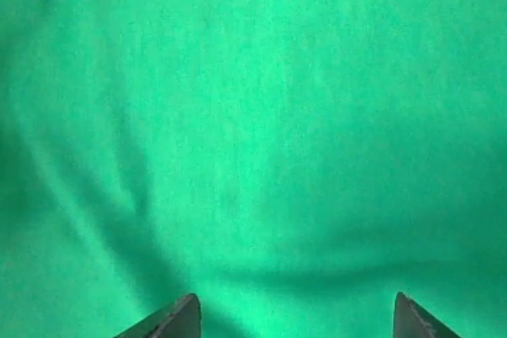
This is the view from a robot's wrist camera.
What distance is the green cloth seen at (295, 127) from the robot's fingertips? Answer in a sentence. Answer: The green cloth seen at (295, 127) is 6.0 centimetres away.
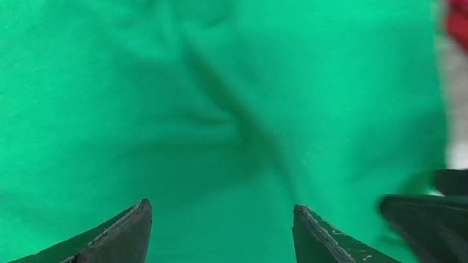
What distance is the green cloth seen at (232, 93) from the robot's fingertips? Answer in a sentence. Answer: The green cloth seen at (232, 93) is 8.7 centimetres away.
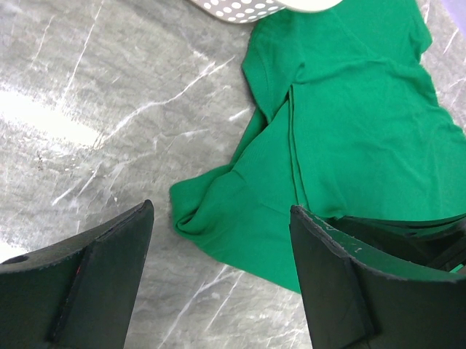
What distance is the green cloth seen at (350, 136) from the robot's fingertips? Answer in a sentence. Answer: The green cloth seen at (350, 136) is 23.9 centimetres away.
